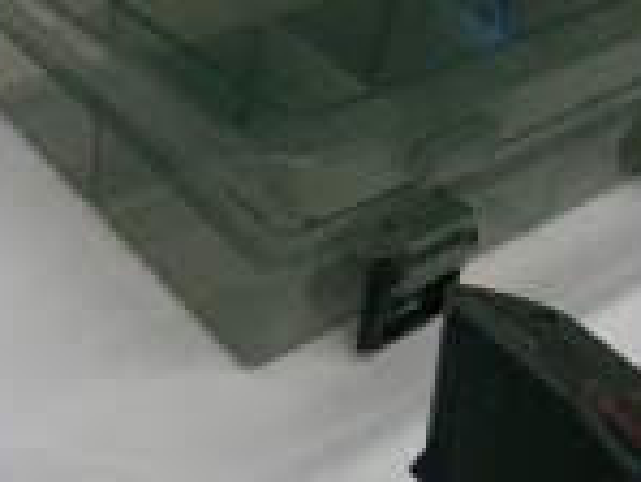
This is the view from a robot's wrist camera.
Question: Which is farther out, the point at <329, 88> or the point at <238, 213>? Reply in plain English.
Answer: The farther one is the point at <329, 88>.

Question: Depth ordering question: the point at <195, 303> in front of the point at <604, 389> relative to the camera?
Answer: no

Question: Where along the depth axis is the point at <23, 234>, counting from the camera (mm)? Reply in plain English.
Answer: Maybe 222 mm.

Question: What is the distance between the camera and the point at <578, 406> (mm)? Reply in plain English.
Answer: Around 81 mm.

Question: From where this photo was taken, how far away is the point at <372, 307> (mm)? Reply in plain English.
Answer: 205 mm or so.

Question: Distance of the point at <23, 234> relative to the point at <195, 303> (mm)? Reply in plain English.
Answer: I get 48 mm.

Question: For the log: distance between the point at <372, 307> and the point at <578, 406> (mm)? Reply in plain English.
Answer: ~124 mm

